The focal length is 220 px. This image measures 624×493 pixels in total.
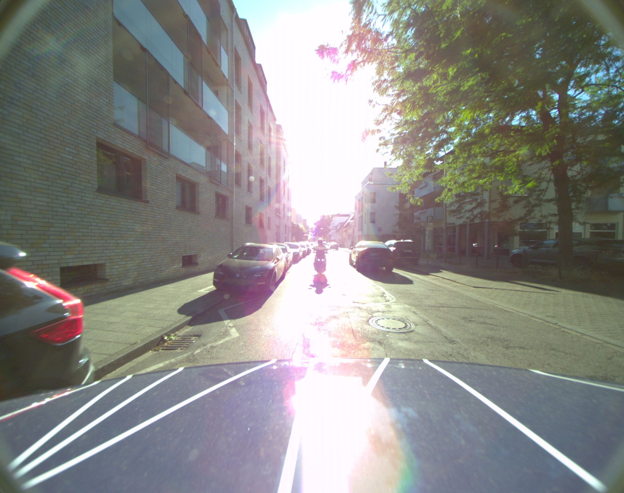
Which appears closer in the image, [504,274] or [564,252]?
[564,252]

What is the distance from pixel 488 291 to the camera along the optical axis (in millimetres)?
7906

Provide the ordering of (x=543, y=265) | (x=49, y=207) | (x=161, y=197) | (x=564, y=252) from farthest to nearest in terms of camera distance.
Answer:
(x=543, y=265) → (x=564, y=252) → (x=161, y=197) → (x=49, y=207)

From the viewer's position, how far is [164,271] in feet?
24.0

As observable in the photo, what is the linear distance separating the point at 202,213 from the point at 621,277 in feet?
56.0

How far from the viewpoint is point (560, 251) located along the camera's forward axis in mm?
8977

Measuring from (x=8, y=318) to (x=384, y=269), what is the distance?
1018 centimetres

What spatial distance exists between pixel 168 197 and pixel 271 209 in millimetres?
14193

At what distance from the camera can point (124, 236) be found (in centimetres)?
586

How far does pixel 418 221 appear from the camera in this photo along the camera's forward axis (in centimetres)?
2394

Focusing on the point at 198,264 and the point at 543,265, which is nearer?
the point at 198,264

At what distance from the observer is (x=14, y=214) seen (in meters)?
3.82

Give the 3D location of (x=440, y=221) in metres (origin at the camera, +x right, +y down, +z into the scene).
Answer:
(12.73, -2.79, 21.91)

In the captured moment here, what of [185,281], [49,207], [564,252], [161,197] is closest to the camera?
[49,207]

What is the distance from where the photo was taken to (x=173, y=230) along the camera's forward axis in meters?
7.71

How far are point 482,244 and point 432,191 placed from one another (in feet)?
22.2

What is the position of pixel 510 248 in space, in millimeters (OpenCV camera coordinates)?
(15787, -10, 17573)

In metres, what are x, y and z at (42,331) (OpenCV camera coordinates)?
(-1.74, 0.53, 1.41)

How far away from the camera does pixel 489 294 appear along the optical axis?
7530 millimetres

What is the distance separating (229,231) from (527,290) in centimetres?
1325

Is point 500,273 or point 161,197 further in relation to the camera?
point 500,273

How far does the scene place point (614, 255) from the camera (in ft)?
28.1

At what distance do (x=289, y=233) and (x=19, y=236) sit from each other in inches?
1185
